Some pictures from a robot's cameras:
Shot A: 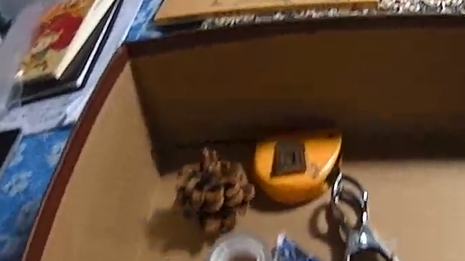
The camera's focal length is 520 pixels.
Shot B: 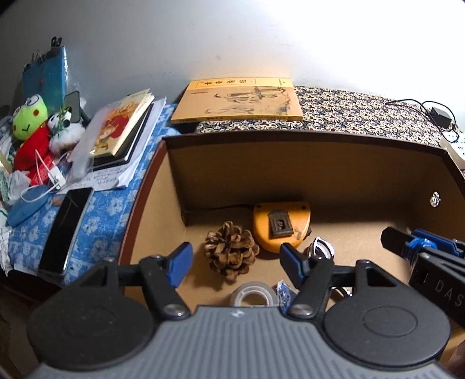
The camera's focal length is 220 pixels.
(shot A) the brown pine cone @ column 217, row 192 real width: 5 cm
